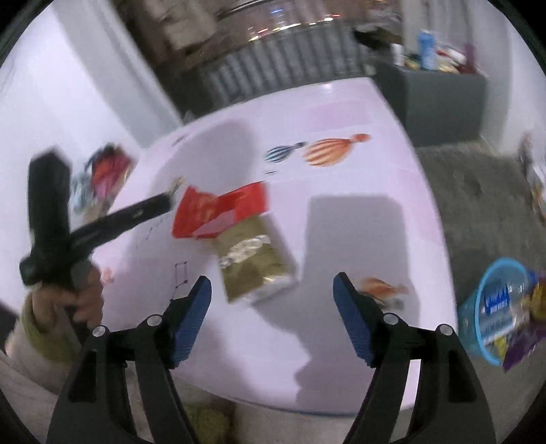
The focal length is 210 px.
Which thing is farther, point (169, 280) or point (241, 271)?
point (169, 280)

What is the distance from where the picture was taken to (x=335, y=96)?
0.353 m

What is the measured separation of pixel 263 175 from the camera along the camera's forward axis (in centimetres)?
28.0

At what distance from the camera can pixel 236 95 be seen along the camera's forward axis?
2.174 m

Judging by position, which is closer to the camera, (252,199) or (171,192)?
(252,199)

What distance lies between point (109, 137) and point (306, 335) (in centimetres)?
151.5

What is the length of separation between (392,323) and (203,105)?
2.916 meters

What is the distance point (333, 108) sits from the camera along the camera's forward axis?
1.073ft

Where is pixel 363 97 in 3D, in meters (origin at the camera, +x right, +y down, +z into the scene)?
(0.182, -0.250, 0.325)

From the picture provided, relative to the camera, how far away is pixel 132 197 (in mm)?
433

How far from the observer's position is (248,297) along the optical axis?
0.551 ft

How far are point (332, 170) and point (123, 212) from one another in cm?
22.8

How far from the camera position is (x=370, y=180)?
214 mm

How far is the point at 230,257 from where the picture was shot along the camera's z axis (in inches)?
7.20

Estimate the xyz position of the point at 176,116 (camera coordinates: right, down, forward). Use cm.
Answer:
(-62.8, -73.4, 116.9)

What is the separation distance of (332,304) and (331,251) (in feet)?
0.163

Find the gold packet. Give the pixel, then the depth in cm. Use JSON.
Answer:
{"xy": [256, 263], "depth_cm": 17.0}

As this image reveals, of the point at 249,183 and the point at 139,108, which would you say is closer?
the point at 249,183
